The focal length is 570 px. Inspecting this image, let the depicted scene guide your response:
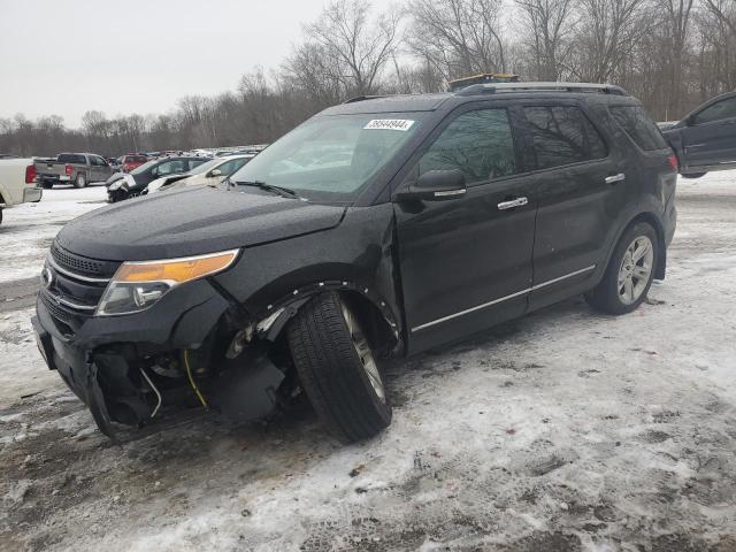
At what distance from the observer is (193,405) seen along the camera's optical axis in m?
2.60

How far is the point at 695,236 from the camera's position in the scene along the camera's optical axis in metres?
7.38

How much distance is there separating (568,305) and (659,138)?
62.0 inches

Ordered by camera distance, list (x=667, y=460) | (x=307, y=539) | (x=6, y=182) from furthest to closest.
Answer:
(x=6, y=182)
(x=667, y=460)
(x=307, y=539)

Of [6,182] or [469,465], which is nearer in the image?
[469,465]

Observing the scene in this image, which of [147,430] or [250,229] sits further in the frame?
[147,430]

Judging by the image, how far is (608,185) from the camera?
4.10 metres

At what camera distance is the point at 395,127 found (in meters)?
3.31

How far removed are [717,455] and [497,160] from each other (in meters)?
1.95

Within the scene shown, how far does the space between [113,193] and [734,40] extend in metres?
32.9

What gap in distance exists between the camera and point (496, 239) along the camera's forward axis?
3395 mm

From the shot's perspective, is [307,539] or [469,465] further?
[469,465]

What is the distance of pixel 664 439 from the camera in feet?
9.04

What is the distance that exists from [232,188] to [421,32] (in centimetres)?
4006

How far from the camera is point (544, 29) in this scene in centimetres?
3462

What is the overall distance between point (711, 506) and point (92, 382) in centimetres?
258

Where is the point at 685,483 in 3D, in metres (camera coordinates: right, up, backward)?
(1.36, -0.89, -2.42)

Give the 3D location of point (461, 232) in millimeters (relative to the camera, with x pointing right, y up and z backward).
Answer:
(532, 245, -3211)

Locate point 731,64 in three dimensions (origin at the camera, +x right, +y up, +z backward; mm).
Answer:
(20447, 11855, -31781)

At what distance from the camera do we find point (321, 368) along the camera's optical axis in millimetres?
2535

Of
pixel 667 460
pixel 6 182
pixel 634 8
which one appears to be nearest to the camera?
pixel 667 460

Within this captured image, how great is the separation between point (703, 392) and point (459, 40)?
40.2 m

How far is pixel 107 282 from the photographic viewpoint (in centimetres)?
240
